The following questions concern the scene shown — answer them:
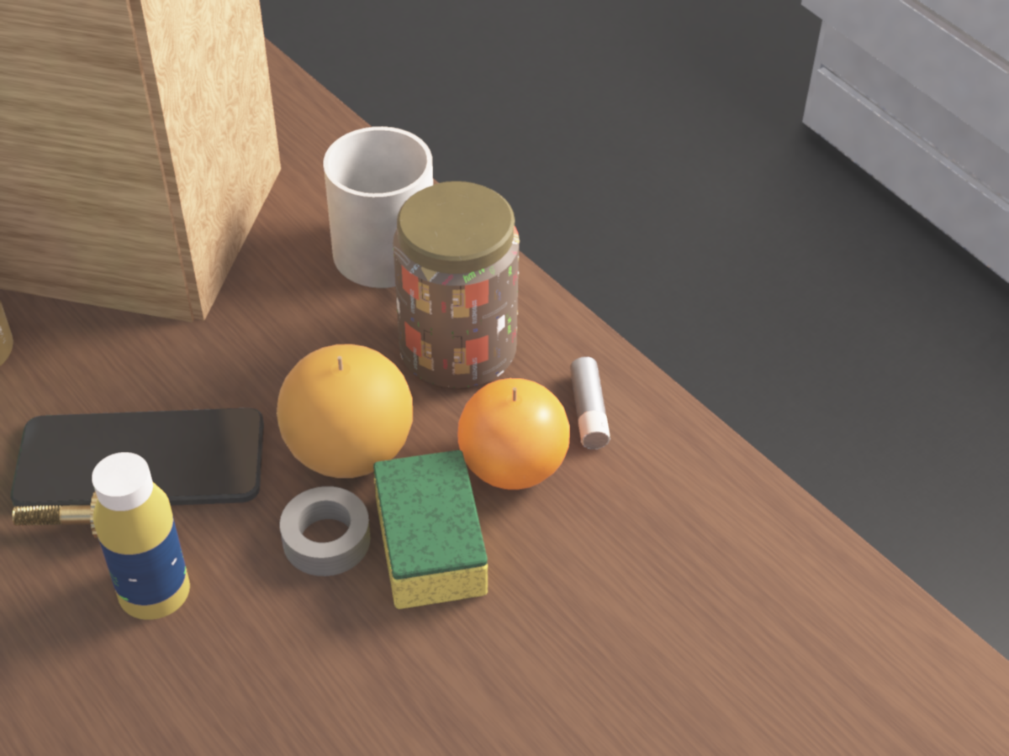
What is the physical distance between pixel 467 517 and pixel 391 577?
5.7 cm

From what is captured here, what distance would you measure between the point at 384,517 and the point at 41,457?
0.233 metres

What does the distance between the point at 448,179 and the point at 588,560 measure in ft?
4.206

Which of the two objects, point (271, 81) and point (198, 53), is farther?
point (271, 81)

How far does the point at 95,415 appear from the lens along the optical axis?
38.45 inches

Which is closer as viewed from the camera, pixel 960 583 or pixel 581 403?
pixel 581 403

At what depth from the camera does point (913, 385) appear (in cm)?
187.5

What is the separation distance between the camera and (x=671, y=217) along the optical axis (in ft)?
6.818

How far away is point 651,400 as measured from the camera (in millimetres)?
1001

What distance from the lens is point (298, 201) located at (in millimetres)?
1131

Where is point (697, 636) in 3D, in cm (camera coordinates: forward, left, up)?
(87.9, -11.2, -15.1)

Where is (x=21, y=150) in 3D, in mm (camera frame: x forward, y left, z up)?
(959, 307, 145)

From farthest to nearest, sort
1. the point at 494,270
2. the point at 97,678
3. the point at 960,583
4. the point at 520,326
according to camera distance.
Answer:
the point at 960,583 → the point at 520,326 → the point at 494,270 → the point at 97,678

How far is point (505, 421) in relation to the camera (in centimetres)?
90.7

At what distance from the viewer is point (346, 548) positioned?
2.937 feet

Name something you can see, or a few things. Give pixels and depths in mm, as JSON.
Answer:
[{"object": "mug", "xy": [369, 213], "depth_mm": 1018}, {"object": "jar", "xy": [456, 284], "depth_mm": 928}]

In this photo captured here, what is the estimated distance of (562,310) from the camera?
1.056 m

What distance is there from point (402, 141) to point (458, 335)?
0.570ft
